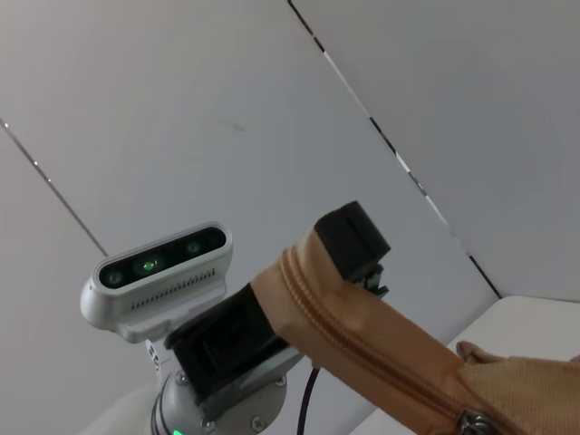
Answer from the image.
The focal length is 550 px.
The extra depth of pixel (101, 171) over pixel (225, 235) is 14.8 inches.
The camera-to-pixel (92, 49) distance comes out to 27.6 inches.
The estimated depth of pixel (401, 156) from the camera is 30.5 inches.
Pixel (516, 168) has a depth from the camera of 24.6 inches.
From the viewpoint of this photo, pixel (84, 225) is 27.4 inches away.
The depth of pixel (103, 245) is 27.5 inches.
